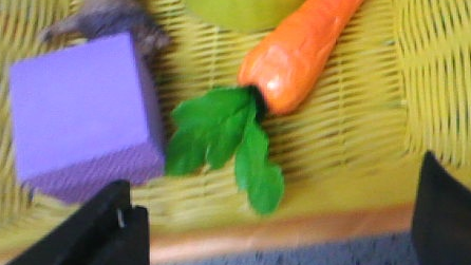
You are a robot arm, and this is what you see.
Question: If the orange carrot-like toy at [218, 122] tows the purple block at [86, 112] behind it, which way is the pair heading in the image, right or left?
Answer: Right.

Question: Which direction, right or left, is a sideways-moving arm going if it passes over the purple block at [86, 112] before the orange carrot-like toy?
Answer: Right.

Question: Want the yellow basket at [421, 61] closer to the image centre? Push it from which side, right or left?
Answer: Right.

